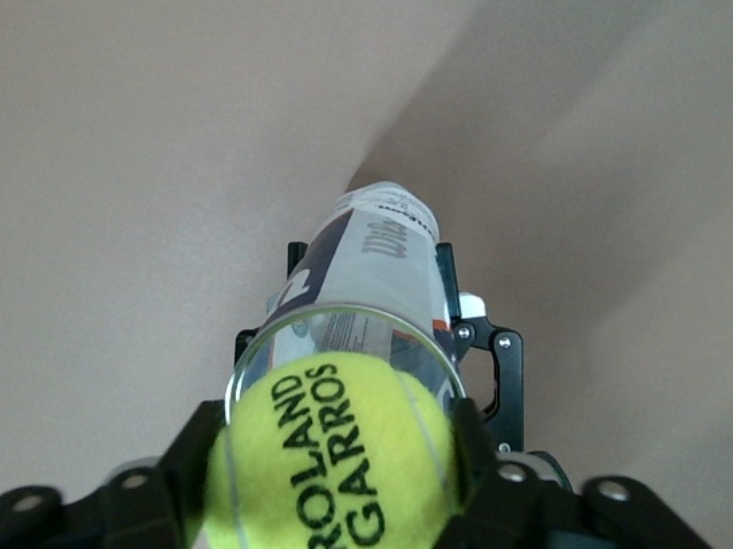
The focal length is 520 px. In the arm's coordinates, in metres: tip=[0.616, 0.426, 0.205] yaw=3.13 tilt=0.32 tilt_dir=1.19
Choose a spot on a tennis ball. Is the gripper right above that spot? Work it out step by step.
Tennis ball: pixel (334, 454)
Spot straight below the gripper: (387, 198)
Offset right in the image ≈ 0.008 m, after correcting for the viewing angle (in raw pixels, the point is left of the landing spot)
Offset up in the image ≈ 0.026 m, after correcting for the viewing angle (in raw pixels, the point is below the landing spot)
Image right, in the arm's axes = (cos(yaw), sin(yaw)) = (cos(3.13), sin(3.13)) = (-1.000, 0.012)
Image up, in the arm's axes = (-sin(yaw), cos(yaw)) = (-0.012, -1.000)
Move = offset right × image right + offset up × image up = 0.008 × (-1.000, 0.012) + 0.026 × (-0.012, -1.000) = (-0.008, -0.026) m
Goal = tip + move = (0.616, 0.426) + (-0.008, -0.026) = (0.608, 0.400) m
Length of the move = √((-0.008)² + (-0.026)²) = 0.027 m
Lined up (within 0.02 m)? 0.027 ≥ 0.02, so no
